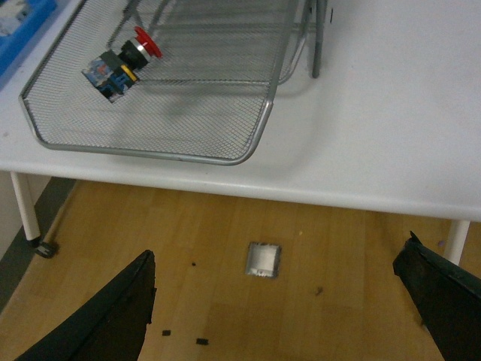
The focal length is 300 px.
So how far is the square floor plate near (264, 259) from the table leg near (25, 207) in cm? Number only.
95.7

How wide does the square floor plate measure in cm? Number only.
11.3

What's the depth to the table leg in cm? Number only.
117.0

